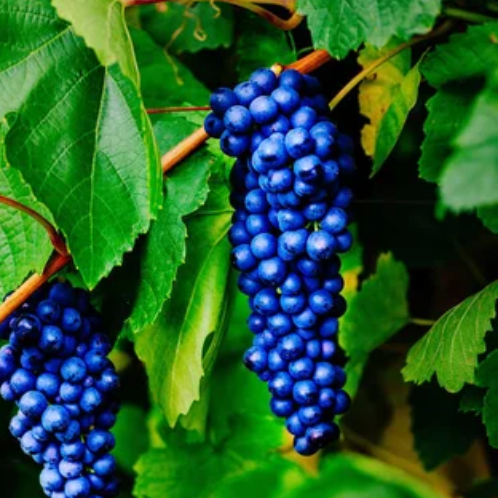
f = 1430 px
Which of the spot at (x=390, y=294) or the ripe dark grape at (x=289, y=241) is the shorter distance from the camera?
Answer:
the ripe dark grape at (x=289, y=241)
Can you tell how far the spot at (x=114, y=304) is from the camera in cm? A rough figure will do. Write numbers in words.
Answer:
seventy-nine centimetres
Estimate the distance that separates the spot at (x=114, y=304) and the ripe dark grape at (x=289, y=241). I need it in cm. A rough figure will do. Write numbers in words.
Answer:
thirteen centimetres
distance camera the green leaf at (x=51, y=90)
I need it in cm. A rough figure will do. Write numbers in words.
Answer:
seventy-four centimetres
